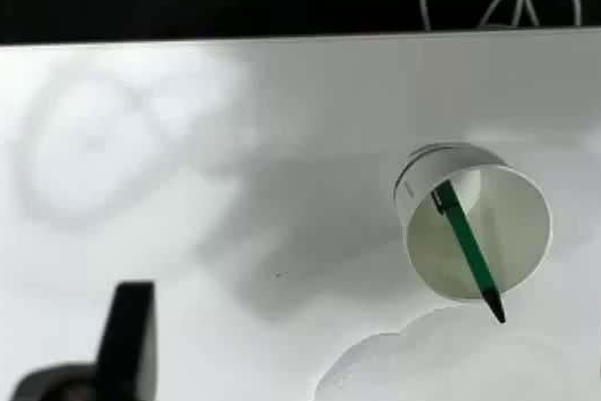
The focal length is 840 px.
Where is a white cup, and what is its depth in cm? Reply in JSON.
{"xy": [502, 198], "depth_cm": 54.9}
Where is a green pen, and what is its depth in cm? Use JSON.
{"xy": [461, 232], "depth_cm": 52.7}
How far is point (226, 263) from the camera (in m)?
0.61
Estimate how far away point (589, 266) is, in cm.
62.8
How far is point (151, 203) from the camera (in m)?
0.60
